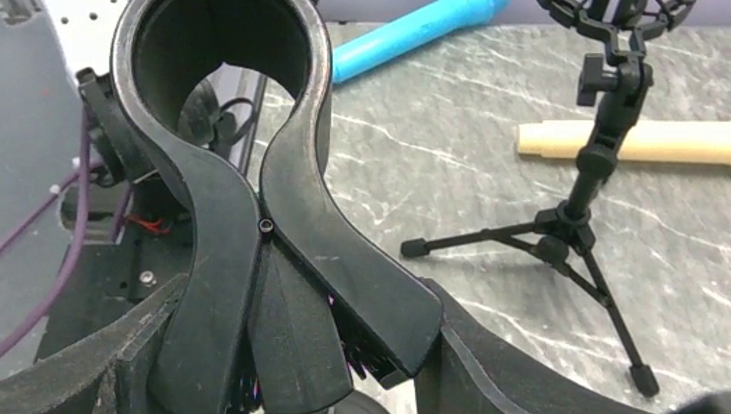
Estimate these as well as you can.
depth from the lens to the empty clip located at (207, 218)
11.0 cm
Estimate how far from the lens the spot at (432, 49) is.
63.6 cm
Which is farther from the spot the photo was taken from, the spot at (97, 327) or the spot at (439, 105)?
the spot at (439, 105)
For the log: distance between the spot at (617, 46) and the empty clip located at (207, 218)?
29.0 cm
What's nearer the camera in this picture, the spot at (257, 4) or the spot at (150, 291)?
the spot at (257, 4)
